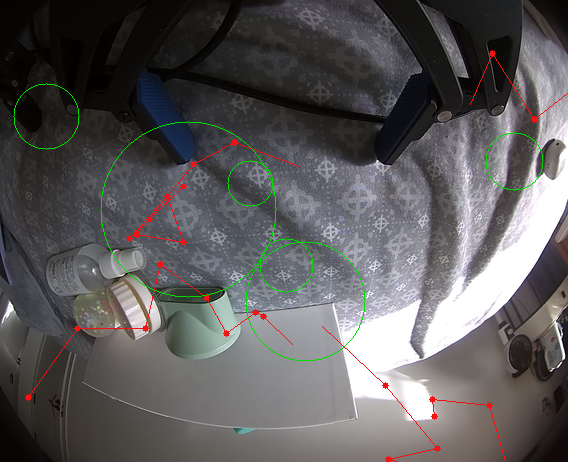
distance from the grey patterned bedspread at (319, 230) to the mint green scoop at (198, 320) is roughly 12.5 centimetres
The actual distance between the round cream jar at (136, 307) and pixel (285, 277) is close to 13.0 centimetres.
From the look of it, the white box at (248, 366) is 16.0 centimetres from the camera.
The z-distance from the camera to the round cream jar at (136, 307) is 14.2 centimetres.
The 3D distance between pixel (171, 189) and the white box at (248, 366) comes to 15.4 centimetres.
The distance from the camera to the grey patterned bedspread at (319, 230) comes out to 14.7 centimetres.
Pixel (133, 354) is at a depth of 16.2 centimetres.
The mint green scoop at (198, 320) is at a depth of 16.4 centimetres.
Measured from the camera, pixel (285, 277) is 17.5 centimetres away.
